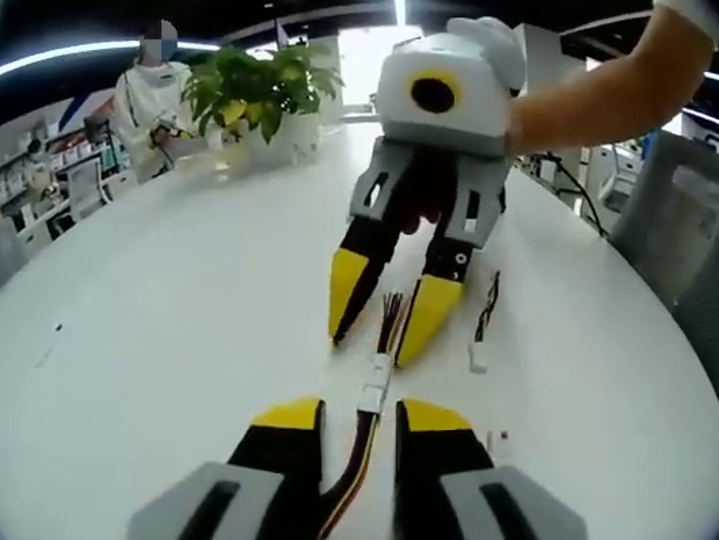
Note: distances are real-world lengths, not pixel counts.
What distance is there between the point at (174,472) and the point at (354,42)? 519.5 centimeters
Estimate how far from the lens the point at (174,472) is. 8.8 centimeters
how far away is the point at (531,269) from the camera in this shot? 21.2 centimeters
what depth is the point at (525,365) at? 13.3 centimeters
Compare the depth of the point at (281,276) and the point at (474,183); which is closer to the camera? The point at (474,183)
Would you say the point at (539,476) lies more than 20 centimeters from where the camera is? No
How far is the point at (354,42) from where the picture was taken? 361.6 centimeters
